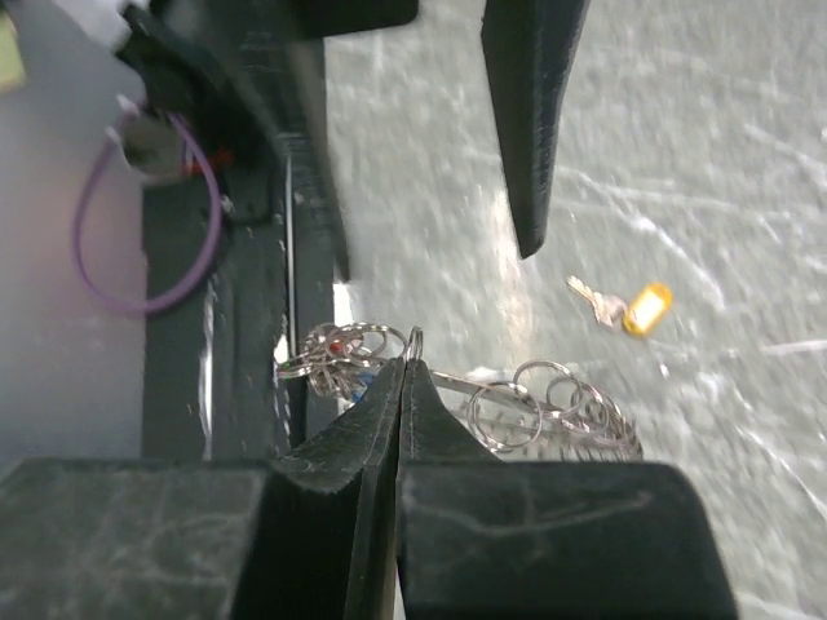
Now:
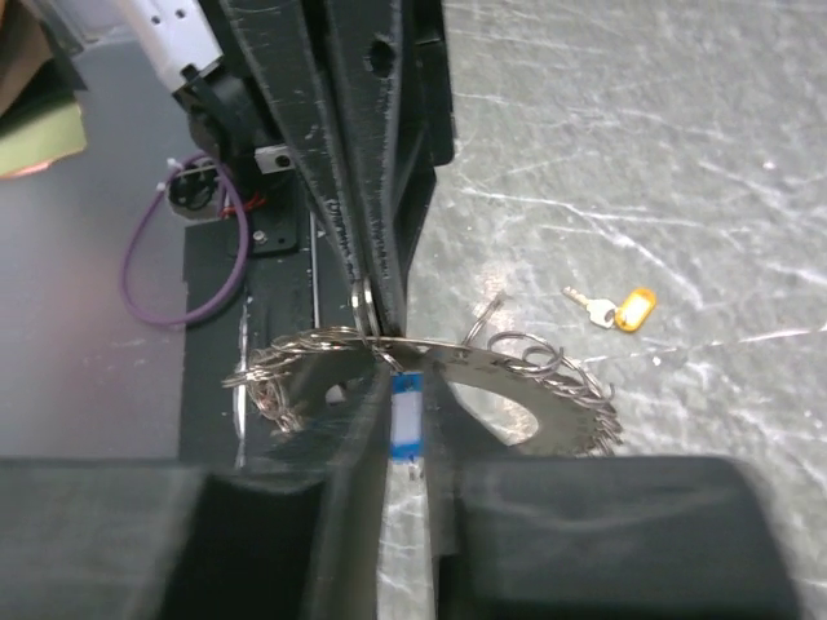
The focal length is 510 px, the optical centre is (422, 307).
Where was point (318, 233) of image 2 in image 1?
[295, 200]
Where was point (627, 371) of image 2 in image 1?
[630, 379]
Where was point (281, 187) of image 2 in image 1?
[248, 142]
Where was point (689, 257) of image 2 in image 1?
[716, 248]
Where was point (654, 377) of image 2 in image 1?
[659, 388]
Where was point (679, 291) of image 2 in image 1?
[699, 288]
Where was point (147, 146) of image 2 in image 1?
[94, 77]
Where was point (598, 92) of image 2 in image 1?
[635, 25]
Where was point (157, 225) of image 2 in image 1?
[110, 178]
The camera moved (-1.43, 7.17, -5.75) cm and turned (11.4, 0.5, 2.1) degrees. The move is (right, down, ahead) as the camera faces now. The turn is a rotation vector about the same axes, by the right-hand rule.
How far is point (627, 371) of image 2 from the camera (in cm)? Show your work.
Match in image 1: (630, 379)
Lens distortion: small
Corrected for the turn = (630, 379) rotated by (-11.4, -0.5, -2.1) degrees = (639, 478)
Parallax in y = 478 - 371 = 107 px
Pixels from centre = 478 - 307 = 171 px
Depth = (focal length * move down - pixels from centre * move ahead) / parallax = (510 * 7.17 - 171 * (-5.75)) / 107 = (3656.7 - (-983.25)) / 107 = 4639.95 / 107 = 43.4 cm
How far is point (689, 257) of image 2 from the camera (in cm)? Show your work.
Match in image 1: (716, 248)
Lens distortion: small
Corrected for the turn = (716, 248) rotated by (-11.4, -0.5, -2.1) degrees = (708, 339)
Parallax in y = 339 - 257 = 82 px
Pixels from centre = 339 - 307 = 32 px
Depth = (focal length * move down - pixels from centre * move ahead) / parallax = (510 * 7.17 - 32 * (-5.75)) / 82 = (3656.7 - (-184)) / 82 = 3840.7 / 82 = 46.8 cm
